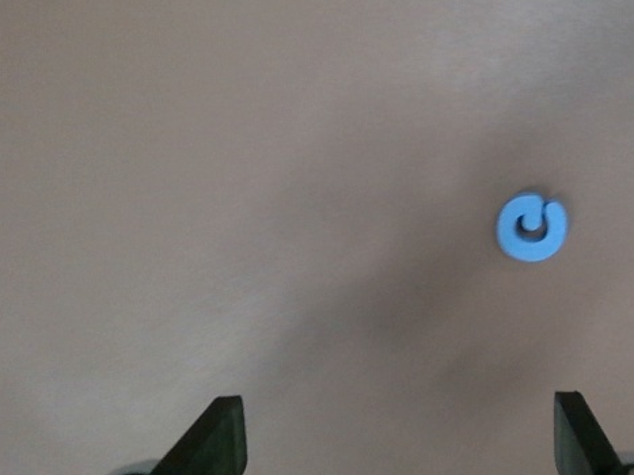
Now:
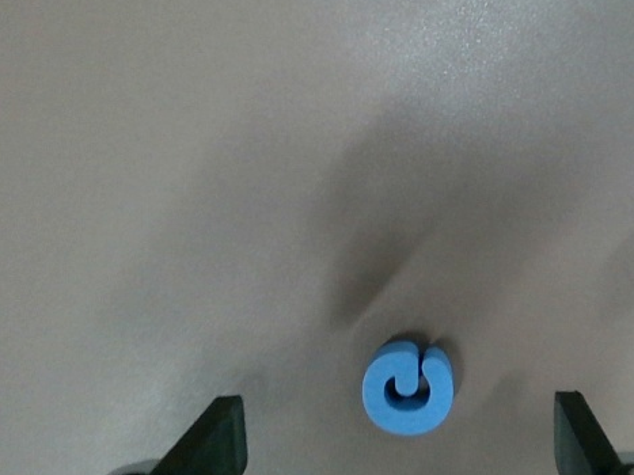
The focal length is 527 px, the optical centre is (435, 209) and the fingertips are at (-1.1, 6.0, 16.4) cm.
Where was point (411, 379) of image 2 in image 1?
[536, 218]
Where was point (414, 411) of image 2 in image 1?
[535, 242]
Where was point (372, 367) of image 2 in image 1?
[507, 206]
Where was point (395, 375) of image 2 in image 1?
[524, 214]
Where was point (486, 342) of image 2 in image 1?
[594, 197]
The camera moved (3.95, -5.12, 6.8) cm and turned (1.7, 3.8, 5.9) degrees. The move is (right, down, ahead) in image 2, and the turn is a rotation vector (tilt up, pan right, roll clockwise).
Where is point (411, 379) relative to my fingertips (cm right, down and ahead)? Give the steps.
Same point in image 1: (536, 218)
Lens distortion: small
With the camera's turn undone = (536, 218) rotated by (-1.7, -3.8, -5.9) degrees = (501, 225)
Disparity in y = 225 - 379 = -154 px
Pixels from centre = 225 - 209 = 16 px
Depth = (focal length * move down - pixels from centre * move ahead) / disparity = (527 * (-5.12) - 16 * 6.8) / (-154) = (-2698.24 - 108.8) / (-154) = -2807.04 / (-154) = 18.2 cm
Right of the camera = (x - centre x) * depth / focal length = (411 - 435) * 18.2 / 527 = -0.8 cm
Down from the camera = (y - centre y) * depth / focal length = (379 - 209) * 18.2 / 527 = 5.9 cm
From the fingertips = (right, down, depth) - fingertips = (-0.8, 5.9, 18.2) - (-1.1, 6.0, 16.4) = (0.3, -0.1, 1.8) cm
Between the fingers? no
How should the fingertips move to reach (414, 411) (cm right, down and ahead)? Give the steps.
Same point in image 1: (535, 242)
Lens distortion: small
With the camera's turn undone = (535, 242) rotated by (-1.7, -3.8, -5.9) degrees = (503, 249)
Disparity in y = 249 - 411 = -162 px
Pixels from centre = 249 - 209 = 40 px
Depth = (focal length * move down - pixels from centre * move ahead) / disparity = (527 * (-5.12) - 40 * 6.8) / (-162) = (-2698.24 - 272) / (-162) = -2970.24 / (-162) = 18.3 cm
Right of the camera = (x - centre x) * depth / focal length = (414 - 435) * 18.3 / 527 = -0.7 cm
Down from the camera = (y - centre y) * depth / focal length = (411 - 209) * 18.3 / 527 = 7.0 cm
From the fingertips = (right, down, depth) - fingertips = (-0.7, 7.0, 18.3) - (-1.1, 6.0, 16.4) = (0.4, 1.0, 1.9) cm
Between the fingers? no
